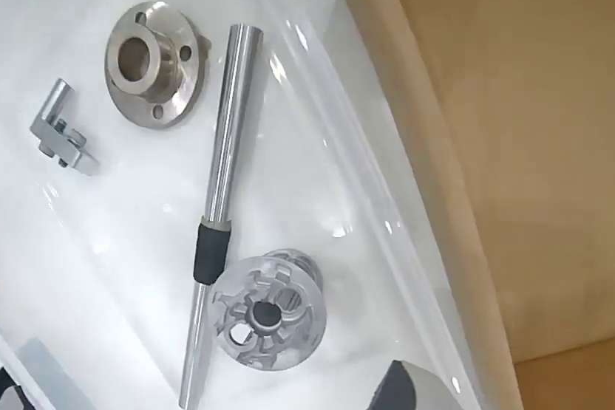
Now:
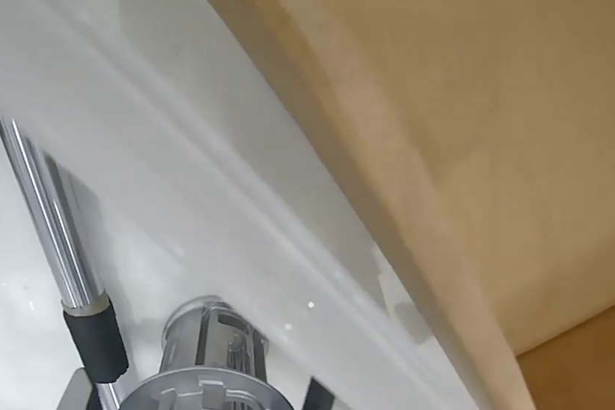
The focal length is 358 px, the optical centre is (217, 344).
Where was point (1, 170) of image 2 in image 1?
[203, 126]
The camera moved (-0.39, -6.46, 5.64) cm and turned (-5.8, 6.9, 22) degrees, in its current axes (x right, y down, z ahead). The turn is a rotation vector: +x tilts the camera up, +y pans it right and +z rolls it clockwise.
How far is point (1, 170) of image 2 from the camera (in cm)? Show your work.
Match in image 1: (203, 126)
Lens distortion: too large to triangulate
Estimated depth ≈ 12.0 cm
